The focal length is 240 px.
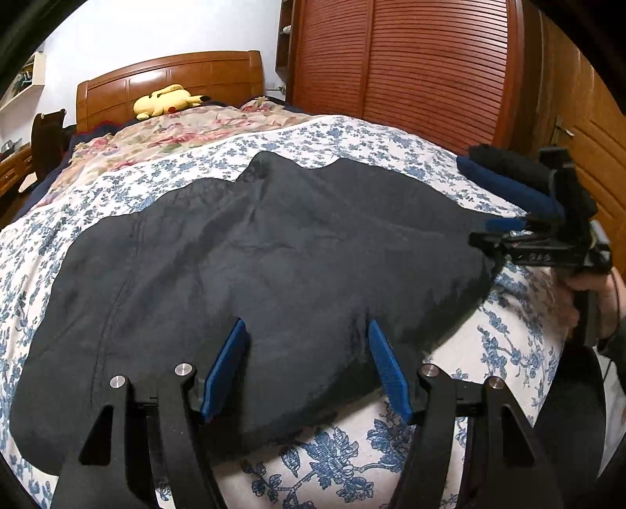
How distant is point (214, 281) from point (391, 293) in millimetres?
115

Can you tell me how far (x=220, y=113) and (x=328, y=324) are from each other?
1.375 metres

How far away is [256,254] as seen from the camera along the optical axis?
17.4 cm

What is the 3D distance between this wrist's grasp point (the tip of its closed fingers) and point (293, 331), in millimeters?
14

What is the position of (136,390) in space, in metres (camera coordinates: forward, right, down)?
(0.062, -0.061, 0.045)

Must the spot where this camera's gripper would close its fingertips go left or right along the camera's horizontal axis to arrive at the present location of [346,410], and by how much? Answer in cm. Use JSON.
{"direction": "right", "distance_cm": 2.3}

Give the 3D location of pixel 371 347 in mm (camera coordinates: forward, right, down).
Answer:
(107, 30, 39)

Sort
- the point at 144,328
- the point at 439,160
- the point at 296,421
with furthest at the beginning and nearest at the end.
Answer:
the point at 439,160
the point at 144,328
the point at 296,421

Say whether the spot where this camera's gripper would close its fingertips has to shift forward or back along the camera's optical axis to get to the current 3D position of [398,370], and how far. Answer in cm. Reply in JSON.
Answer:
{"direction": "back", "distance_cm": 5.4}

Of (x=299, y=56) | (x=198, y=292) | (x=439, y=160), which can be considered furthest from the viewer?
(x=299, y=56)

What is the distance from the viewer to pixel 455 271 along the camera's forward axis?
0.163 metres

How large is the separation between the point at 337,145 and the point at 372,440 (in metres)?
0.634

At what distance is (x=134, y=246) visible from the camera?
18.9cm

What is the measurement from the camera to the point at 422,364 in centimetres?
7.6

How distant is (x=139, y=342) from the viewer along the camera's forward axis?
0.115 m

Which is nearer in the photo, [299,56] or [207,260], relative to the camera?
[207,260]

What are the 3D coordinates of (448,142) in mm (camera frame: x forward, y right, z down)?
(679, 501, -434)

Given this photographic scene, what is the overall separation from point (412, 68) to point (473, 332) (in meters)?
0.979

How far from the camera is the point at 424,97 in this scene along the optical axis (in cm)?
66.9

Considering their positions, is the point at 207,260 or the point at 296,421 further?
the point at 207,260

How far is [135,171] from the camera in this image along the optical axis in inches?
17.37

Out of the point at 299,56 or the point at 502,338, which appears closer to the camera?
the point at 502,338

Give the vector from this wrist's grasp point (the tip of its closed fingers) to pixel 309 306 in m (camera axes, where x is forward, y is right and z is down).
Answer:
(0.001, 0.001, -0.012)

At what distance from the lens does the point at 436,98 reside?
0.629 meters

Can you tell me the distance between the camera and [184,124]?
968mm

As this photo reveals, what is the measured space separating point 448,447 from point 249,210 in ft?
0.761

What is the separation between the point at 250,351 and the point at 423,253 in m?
0.142
